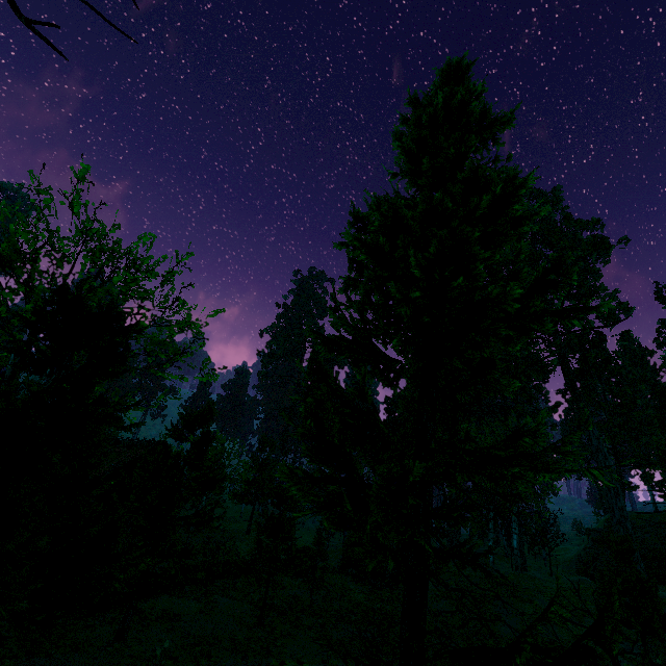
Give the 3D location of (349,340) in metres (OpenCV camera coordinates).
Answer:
(0.49, 0.24, 10.13)

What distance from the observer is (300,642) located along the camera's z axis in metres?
15.0

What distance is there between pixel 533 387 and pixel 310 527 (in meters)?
44.9

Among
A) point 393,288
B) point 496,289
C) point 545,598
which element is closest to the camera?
point 496,289

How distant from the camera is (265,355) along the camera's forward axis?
76250 mm

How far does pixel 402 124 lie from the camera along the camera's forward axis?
14.5m

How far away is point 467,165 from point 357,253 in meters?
3.77

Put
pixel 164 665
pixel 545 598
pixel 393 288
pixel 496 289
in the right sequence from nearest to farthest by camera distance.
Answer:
pixel 496 289 → pixel 393 288 → pixel 164 665 → pixel 545 598

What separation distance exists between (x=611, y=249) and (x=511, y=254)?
1330 cm

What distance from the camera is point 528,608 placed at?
21359 millimetres

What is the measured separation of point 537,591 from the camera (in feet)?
82.0

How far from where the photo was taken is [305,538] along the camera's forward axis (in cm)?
4559

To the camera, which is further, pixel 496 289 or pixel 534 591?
pixel 534 591

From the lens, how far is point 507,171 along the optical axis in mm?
11359

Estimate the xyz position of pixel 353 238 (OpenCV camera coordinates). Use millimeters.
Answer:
(518, -2406, 8508)

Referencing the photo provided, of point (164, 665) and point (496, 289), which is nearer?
point (496, 289)

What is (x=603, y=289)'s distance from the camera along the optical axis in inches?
1679

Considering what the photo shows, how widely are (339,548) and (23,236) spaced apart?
148 feet

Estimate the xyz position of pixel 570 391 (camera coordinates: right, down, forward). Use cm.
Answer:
(2646, 654, 3706)

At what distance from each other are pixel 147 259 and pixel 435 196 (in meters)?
9.79

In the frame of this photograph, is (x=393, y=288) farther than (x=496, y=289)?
Yes

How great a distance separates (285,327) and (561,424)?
2316 inches

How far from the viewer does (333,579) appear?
2750cm
